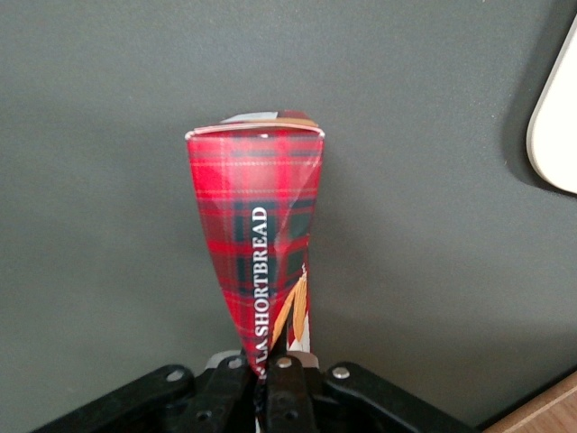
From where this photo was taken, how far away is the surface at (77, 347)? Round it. approx. 0.24m
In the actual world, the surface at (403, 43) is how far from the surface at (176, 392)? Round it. approx. 0.20m
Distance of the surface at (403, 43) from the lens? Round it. approx. 0.19m
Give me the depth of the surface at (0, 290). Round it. approx. 0.23m
